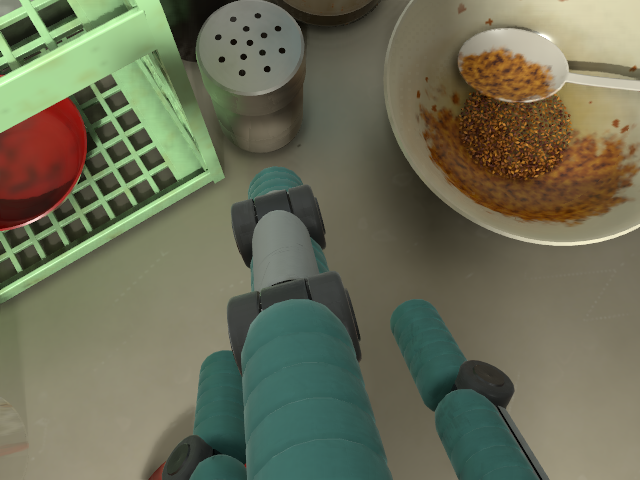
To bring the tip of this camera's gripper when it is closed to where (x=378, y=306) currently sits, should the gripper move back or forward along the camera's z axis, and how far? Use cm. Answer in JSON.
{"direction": "forward", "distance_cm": 17.2}

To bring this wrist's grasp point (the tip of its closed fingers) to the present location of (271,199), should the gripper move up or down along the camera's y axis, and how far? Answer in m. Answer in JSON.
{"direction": "up", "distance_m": 0.032}

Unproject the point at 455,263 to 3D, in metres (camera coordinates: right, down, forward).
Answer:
(0.079, 0.014, 0.354)

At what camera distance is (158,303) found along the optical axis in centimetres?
34.3

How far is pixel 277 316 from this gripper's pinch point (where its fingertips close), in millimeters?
94

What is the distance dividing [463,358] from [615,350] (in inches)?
8.77

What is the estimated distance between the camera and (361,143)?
1.213ft

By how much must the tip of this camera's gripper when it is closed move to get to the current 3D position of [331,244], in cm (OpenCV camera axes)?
(0.9, -2.0, 18.0)

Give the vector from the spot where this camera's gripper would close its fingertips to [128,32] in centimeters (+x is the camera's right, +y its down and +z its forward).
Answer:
(-6.1, -9.2, 2.6)

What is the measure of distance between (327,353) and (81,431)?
29.6 cm

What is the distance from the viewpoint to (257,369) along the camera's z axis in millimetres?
76

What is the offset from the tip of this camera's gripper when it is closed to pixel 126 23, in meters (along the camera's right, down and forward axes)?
(-0.060, -0.094, 0.022)

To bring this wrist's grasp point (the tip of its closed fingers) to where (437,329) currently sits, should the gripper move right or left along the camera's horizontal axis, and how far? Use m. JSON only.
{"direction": "right", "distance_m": 0.037}

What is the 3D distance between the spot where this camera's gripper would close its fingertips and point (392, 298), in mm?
179

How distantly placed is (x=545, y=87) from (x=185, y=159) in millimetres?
211

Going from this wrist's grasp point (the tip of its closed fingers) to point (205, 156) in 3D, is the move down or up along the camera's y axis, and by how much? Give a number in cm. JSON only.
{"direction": "up", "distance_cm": 6.7}

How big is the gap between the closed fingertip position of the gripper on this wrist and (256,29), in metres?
0.178

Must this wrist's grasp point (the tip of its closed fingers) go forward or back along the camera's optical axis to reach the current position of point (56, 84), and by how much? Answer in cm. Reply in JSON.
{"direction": "forward", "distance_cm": 2.8}

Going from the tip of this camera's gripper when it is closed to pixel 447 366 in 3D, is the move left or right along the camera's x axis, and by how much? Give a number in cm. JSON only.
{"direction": "right", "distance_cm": 3.6}

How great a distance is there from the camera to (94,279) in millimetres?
345
